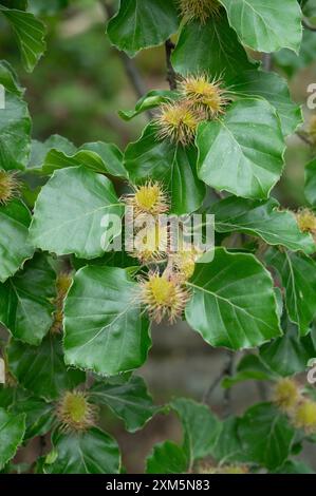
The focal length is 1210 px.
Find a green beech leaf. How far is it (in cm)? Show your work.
Location: (105, 322)
Opposite edges: (95, 266), (113, 375)
Size in the image = √((113 − 95)² + (375 − 266)²) = 110 px
Real size ≈ 5.7 cm
Depth = focal length × real size / size in the image = 1210 × 5.7 / 110 = 62.7 cm
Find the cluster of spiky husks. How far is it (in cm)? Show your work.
Location: (159, 251)
Opposite edges: (145, 184), (172, 322)
Size in the image = √((172 − 145)² + (322 − 184)²) = 141 px
Real size ≈ 7.3 cm
Depth = focal length × real size / size in the image = 1210 × 7.3 / 141 = 62.6 cm
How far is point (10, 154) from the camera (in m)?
0.65
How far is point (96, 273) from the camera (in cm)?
62.4
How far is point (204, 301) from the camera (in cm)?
61.6
